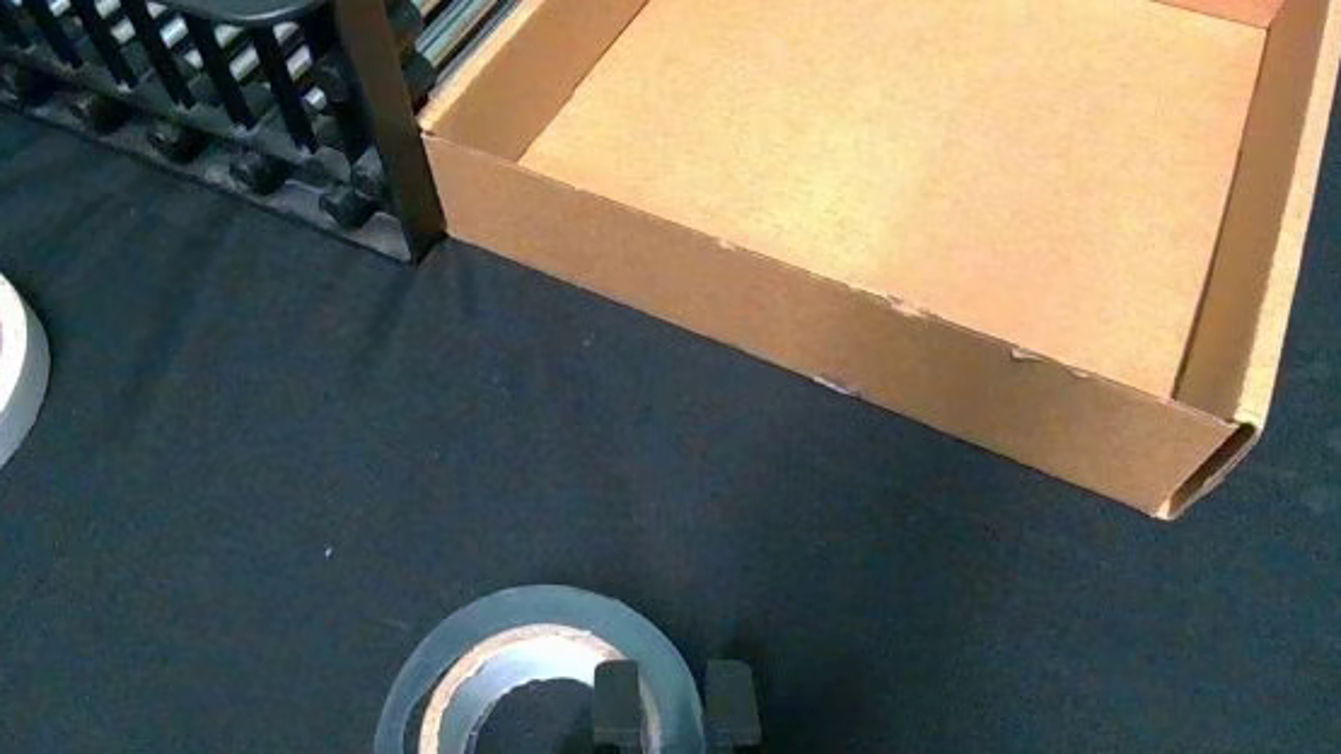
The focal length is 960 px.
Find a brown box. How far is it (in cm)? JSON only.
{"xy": [941, 119], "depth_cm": 28.7}
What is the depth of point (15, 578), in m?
0.22
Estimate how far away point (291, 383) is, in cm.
24.3
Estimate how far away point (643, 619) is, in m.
0.19
